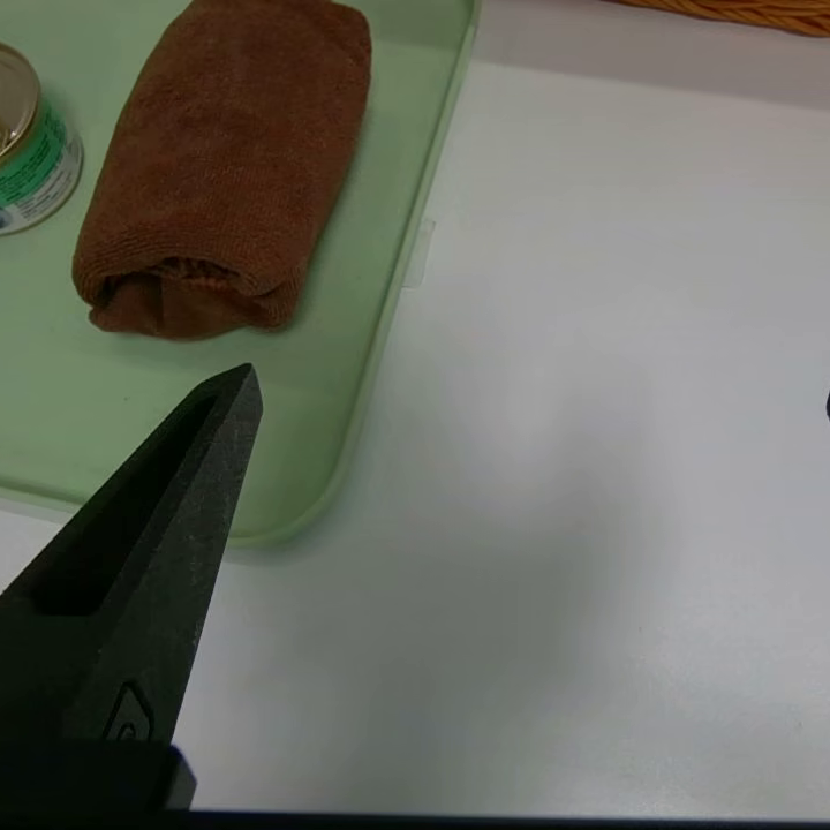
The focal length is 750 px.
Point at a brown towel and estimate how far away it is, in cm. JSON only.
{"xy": [227, 159], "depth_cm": 22.2}
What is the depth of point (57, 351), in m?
0.272
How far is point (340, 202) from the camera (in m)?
0.292
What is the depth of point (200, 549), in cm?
9.4
